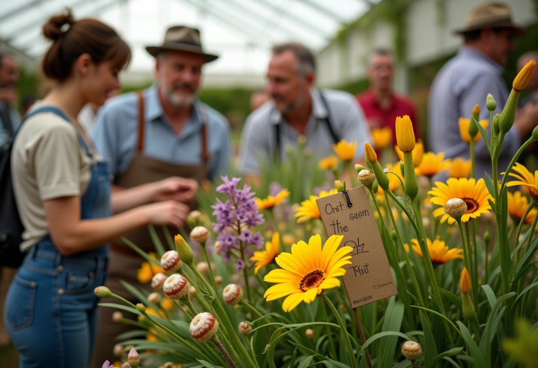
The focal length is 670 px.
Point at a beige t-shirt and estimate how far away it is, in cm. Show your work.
Pixel: (45, 170)
Endpoints: (25, 251), (56, 115)
Size in pixels = sqrt((56 - 25)**2 + (251 - 115)**2) = 139 px
Real size ~ 42.4 cm
Depth = focal length * real size / size in pixels = 670 * 42.4 / 139 = 204.4 cm
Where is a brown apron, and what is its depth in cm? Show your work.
Pixel: (157, 173)
Endpoints: (129, 252), (201, 109)
Size in pixels = sqrt((201 - 129)**2 + (252 - 109)**2) = 160 px
Real size ~ 69.6 cm
Depth = focal length * real size / size in pixels = 670 * 69.6 / 160 = 291.4 cm
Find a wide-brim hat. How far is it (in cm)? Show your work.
Pixel: (182, 42)
Endpoints: (146, 46), (218, 56)
Size in pixels = sqrt((218 - 146)**2 + (56 - 46)**2) = 73 px
Real size ~ 31.9 cm
Depth = focal length * real size / size in pixels = 670 * 31.9 / 73 = 292.8 cm
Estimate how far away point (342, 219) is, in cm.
145.9
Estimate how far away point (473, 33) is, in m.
3.130
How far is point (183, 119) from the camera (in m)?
3.109
